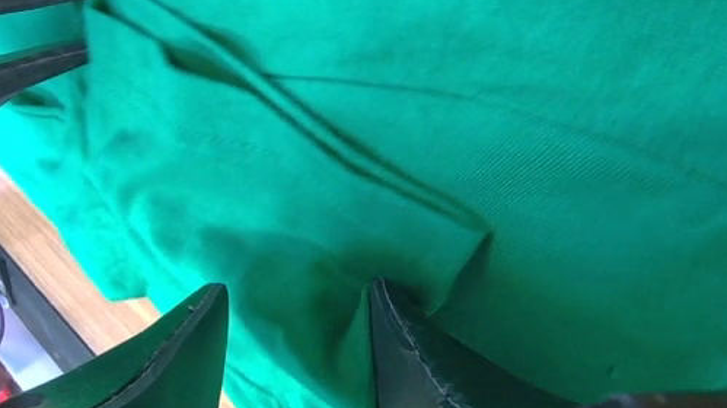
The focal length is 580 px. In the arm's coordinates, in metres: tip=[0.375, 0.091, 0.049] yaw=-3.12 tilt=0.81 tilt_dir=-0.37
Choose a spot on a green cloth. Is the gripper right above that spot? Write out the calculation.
Green cloth: pixel (503, 41)
Where the gripper would land: (325, 274)
Offset right in the picture ≈ 0.039 m
Offset up in the picture ≈ 0.070 m
Picture right, in the arm's axes = (cos(yaw), sin(yaw)) = (cos(-3.12), sin(-3.12)) = (-1.000, -0.022)
Picture up, in the arm's axes = (-sin(yaw), cos(yaw)) = (0.022, -1.000)
Move = offset right × picture right + offset up × picture up = 0.039 × (-1.000, -0.022) + 0.070 × (0.022, -1.000) = (-0.037, -0.071) m
Target = tip + move = (0.375, 0.091) + (-0.037, -0.071) = (0.338, 0.020) m
Distance to move = √((-0.037)² + (-0.071)²) = 0.080 m
Lined up (within 0.02 m)? 0.080 ≥ 0.02, so no
